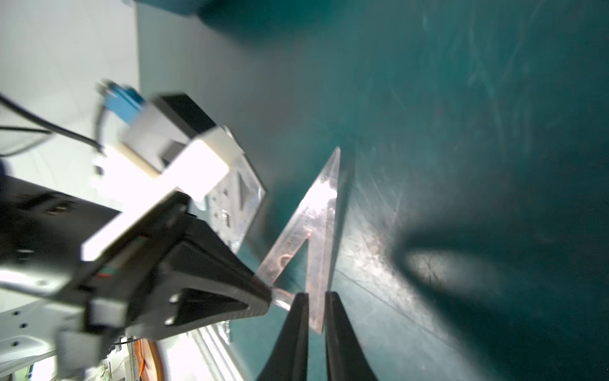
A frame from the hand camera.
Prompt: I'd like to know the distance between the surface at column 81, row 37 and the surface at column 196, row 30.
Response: about 0.422 metres

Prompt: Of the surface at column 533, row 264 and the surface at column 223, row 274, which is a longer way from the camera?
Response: the surface at column 223, row 274

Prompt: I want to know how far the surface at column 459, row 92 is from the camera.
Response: about 0.088 metres

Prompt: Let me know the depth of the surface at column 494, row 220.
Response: about 0.082 metres

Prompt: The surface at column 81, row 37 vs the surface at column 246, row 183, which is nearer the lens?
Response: the surface at column 246, row 183

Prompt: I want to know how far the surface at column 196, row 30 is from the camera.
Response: about 0.271 metres

